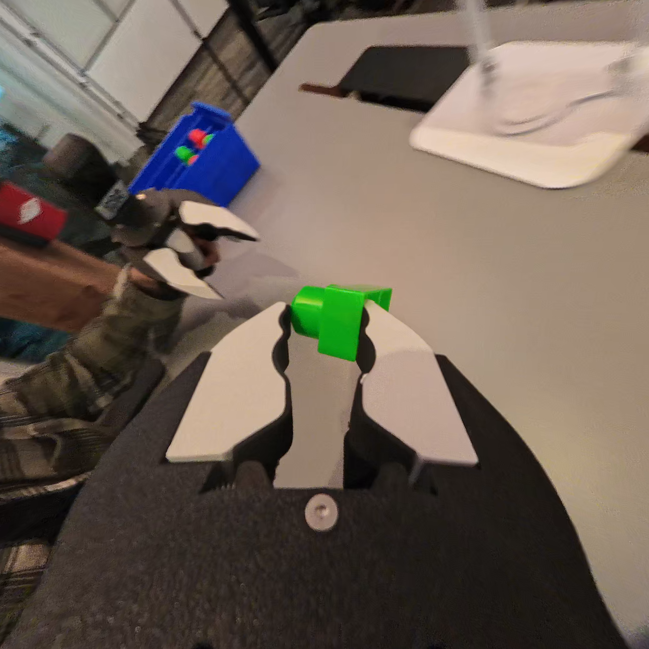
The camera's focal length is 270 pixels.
The green block near 337,321 is at a depth of 12 cm.
The bin near 207,165 is at a depth of 51 cm.
The grey desk near 456,281 is at a depth of 29 cm.
Pixel 42,34 is at a depth of 302 cm.
Pixel 332,213 is at a depth of 42 cm.
Pixel 467,140 is at a depth of 34 cm.
Pixel 31,439 is more remote from the camera than pixel 569,278 by 12 cm.
Of pixel 558,312 and pixel 77,227, the lower depth value goes to pixel 558,312.
